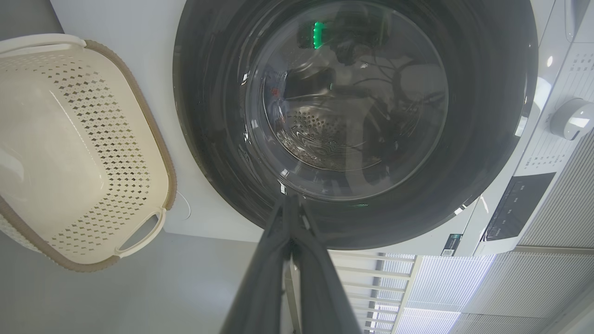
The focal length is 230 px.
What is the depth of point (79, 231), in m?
0.353
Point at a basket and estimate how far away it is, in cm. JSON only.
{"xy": [87, 175], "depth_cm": 40.5}
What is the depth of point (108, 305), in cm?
43.6
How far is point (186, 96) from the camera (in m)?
0.323
